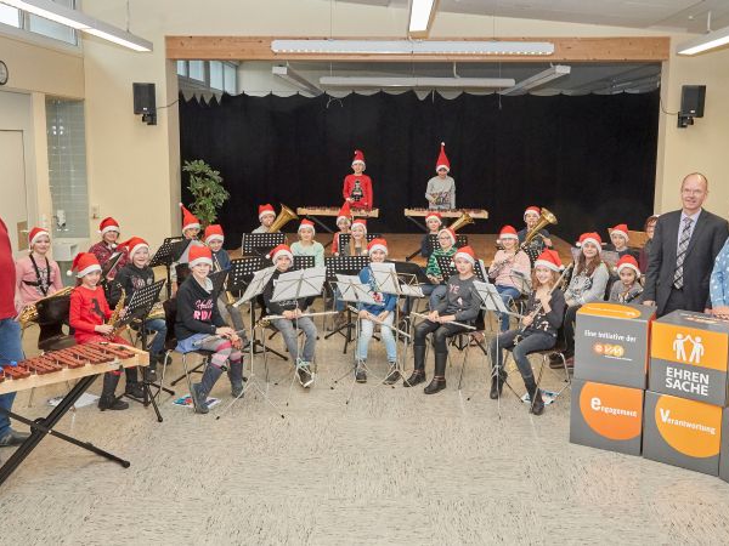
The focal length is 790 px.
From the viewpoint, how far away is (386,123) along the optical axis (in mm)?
15681

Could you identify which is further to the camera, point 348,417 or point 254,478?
point 348,417

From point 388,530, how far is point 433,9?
454 centimetres

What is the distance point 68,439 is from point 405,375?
124 inches

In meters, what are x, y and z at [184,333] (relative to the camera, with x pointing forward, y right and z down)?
(6.47, -1.47, 0.49)

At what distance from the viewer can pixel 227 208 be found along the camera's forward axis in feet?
49.5

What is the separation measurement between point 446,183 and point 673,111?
11.2 feet

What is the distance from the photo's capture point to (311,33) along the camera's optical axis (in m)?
11.4

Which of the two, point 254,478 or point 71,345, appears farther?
point 71,345

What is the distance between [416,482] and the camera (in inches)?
201

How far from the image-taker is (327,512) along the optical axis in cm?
470

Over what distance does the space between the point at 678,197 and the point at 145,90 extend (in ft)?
25.6

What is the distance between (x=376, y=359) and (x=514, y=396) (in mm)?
1674

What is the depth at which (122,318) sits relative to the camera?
20.0 ft

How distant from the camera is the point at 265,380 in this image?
725cm

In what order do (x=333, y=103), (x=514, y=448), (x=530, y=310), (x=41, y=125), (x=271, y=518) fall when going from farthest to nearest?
1. (x=333, y=103)
2. (x=41, y=125)
3. (x=530, y=310)
4. (x=514, y=448)
5. (x=271, y=518)

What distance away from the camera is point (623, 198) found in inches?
571

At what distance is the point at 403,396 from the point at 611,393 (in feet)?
6.45

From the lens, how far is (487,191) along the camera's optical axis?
15.8m

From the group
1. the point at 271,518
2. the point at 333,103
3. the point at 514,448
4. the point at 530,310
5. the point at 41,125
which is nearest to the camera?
the point at 271,518

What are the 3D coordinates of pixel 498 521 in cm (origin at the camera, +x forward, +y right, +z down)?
(458, 79, 145)

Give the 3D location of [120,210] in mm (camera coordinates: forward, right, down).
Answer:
(11746, -3601, -926)

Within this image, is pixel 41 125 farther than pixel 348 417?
Yes
